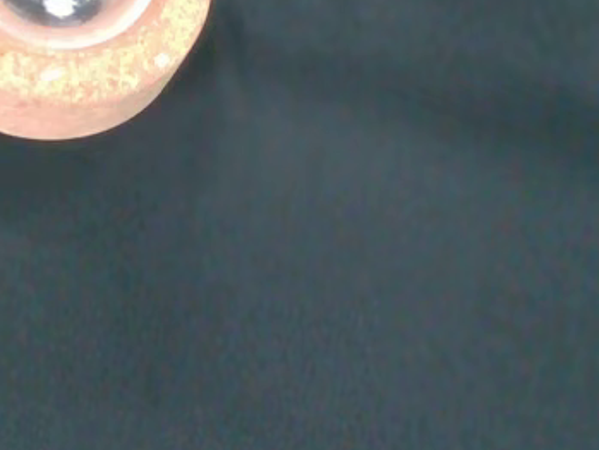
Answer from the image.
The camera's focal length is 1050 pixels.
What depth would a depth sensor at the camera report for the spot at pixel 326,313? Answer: About 28.5 cm.
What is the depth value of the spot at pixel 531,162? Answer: About 32.1 cm.
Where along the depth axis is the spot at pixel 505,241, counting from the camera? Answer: About 31.1 cm.
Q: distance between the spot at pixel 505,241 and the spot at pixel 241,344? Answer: About 8.8 cm.
